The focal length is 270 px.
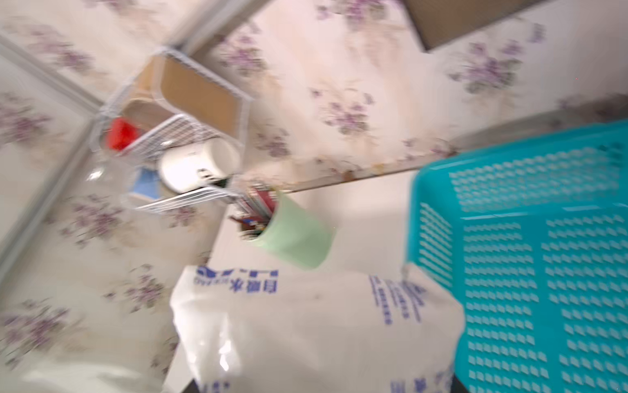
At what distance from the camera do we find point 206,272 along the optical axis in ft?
0.235

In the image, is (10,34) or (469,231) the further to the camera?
(10,34)

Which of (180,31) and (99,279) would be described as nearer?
(180,31)

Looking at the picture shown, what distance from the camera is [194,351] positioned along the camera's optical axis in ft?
0.206

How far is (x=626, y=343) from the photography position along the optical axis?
0.265 meters

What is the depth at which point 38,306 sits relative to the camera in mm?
578

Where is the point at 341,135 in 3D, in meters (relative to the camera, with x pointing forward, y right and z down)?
(0.573, 0.059, -0.117)

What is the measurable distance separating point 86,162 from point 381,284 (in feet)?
2.685

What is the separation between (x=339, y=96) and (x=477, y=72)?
0.705 feet

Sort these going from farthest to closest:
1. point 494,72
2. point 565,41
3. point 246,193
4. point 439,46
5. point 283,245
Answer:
1. point 246,193
2. point 283,245
3. point 494,72
4. point 565,41
5. point 439,46

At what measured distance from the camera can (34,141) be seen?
600mm

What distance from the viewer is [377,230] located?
507mm

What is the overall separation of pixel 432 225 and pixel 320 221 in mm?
275

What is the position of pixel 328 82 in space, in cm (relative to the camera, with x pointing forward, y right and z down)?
(47.7, 2.6, -18.2)

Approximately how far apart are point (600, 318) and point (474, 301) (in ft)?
0.397

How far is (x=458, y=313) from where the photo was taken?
68 mm

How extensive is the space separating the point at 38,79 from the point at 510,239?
0.919 meters

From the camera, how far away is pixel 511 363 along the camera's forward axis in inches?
12.26

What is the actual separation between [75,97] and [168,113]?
360 mm

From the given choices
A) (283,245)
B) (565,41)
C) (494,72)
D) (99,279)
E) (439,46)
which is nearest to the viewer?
(439,46)

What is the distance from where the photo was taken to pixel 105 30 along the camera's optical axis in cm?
49.4

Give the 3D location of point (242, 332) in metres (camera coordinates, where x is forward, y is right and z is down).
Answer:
(0.061, -0.016, 0.028)

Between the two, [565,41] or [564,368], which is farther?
[565,41]
